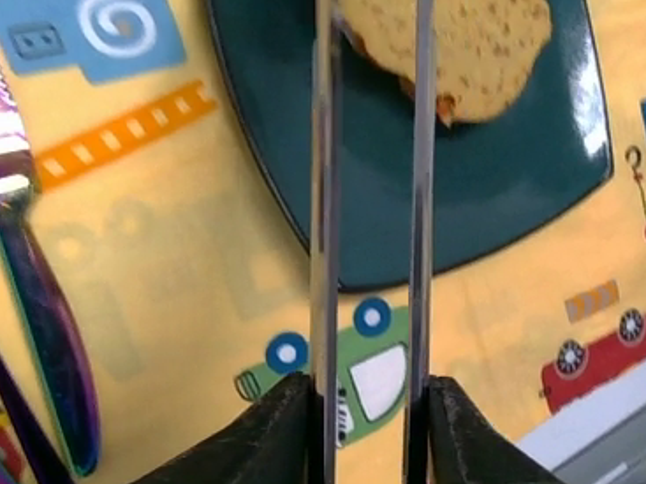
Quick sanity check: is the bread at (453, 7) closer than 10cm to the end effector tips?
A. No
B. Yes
A. No
